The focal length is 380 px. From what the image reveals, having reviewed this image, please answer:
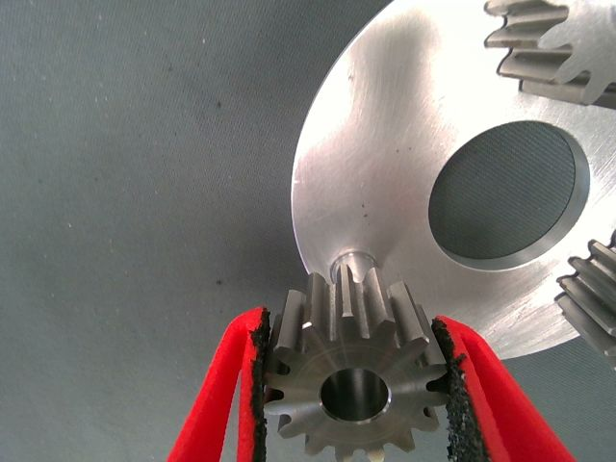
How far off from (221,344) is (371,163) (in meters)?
0.064

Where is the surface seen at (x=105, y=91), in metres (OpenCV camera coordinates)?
(-0.060, -0.041, 0.106)

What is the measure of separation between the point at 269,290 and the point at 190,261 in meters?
0.030

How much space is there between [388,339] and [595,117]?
8.7cm

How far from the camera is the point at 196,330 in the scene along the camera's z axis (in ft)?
0.471

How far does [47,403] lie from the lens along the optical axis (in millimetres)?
161

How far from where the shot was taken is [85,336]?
0.145 meters

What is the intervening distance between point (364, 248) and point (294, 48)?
0.205 ft

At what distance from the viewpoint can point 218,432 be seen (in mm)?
64

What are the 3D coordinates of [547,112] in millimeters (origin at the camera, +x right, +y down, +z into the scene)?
(64, -34, 103)

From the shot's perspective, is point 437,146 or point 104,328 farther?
point 104,328

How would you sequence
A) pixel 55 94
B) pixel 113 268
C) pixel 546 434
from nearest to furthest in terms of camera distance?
pixel 546 434
pixel 55 94
pixel 113 268

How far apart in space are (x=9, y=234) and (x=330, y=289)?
0.113 metres

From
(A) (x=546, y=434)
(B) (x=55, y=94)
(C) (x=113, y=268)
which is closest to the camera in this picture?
(A) (x=546, y=434)

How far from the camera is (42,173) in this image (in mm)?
116

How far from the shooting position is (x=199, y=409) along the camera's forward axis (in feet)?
0.213

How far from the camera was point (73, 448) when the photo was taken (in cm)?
17.5

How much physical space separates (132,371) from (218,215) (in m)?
0.082

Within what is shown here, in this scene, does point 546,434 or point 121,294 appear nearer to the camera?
point 546,434

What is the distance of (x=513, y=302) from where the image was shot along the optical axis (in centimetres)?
13.0

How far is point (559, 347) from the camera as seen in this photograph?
0.150 meters

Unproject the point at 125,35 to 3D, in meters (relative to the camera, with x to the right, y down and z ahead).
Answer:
(-0.051, -0.054, 0.100)
